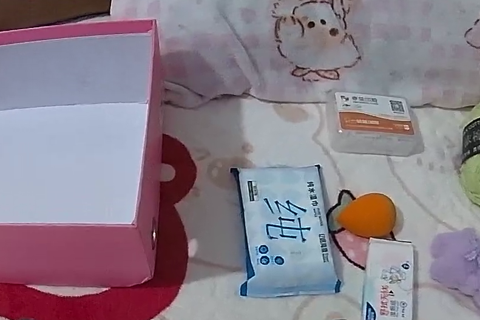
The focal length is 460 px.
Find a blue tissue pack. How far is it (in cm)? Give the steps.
Pixel: (284, 209)
Opposite edges: (244, 233), (326, 228)
Span in the image = √((326 - 244)² + (233 - 228)²) = 82 px
True span ≈ 7.3 cm
Depth = focal length × true span / span in the image = 460 × 7.3 / 82 = 41.0 cm
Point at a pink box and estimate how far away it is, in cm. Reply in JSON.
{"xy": [0, 156], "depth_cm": 45.9}
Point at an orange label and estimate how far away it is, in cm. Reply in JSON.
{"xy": [351, 121], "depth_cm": 41.4}
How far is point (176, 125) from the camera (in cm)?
46.6
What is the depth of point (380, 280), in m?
0.35
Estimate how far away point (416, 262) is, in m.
0.37
